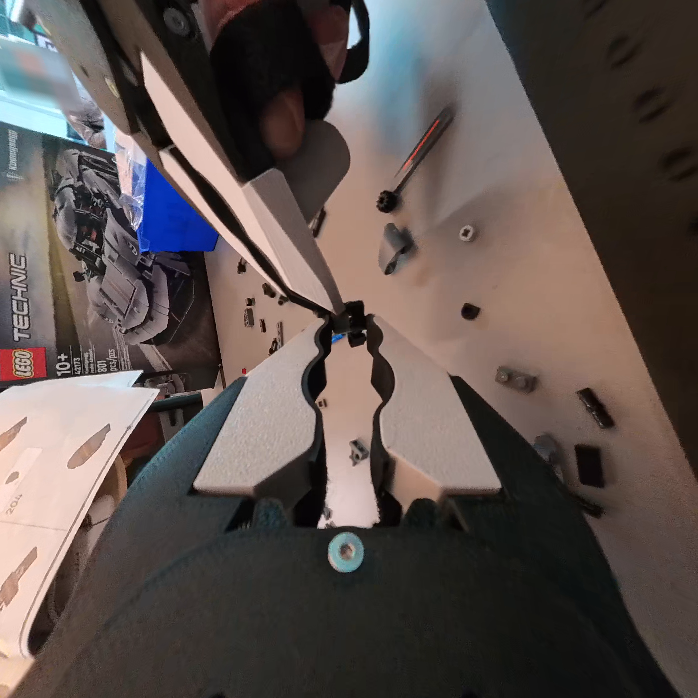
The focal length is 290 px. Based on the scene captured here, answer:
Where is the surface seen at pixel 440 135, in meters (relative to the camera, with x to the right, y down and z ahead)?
(0.051, -0.119, 0.164)

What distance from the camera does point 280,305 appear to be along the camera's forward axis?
1.063ft

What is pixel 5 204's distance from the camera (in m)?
0.391

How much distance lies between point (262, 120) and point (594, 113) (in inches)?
4.48

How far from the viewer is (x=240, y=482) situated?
6.4 cm

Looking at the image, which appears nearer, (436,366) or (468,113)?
(436,366)

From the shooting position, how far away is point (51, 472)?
26.1cm

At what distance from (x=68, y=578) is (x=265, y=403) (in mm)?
310

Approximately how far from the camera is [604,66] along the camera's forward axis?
97 millimetres

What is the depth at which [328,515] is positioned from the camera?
27.9 centimetres

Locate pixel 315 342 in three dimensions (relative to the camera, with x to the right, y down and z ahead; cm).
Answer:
(-1.3, -0.2, 11.2)

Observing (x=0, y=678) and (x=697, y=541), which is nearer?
(x=697, y=541)

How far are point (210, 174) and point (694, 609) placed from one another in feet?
0.760

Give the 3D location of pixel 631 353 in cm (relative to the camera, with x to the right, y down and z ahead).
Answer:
(10.8, 0.2, 11.2)

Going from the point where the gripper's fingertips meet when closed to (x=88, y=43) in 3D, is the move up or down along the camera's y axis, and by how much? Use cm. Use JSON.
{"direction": "up", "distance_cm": 8.2}

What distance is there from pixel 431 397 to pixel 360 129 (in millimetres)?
216

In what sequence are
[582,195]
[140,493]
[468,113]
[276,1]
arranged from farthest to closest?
[468,113]
[582,195]
[276,1]
[140,493]

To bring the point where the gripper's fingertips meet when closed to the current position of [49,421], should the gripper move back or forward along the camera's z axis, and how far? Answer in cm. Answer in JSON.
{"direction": "forward", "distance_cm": 14.2}

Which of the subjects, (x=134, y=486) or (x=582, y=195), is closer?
(x=134, y=486)

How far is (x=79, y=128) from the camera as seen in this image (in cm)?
216.7

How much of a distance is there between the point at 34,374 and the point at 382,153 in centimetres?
48.0

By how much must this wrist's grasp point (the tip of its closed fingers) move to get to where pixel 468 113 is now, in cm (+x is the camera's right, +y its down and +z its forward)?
(6.2, -10.7, 0.1)

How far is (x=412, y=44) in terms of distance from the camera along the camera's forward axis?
175 mm

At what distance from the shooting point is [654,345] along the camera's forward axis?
3.90 inches

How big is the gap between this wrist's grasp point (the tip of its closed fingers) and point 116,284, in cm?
46.7

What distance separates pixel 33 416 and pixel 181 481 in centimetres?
37.3

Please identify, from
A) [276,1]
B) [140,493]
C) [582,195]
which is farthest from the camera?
[582,195]
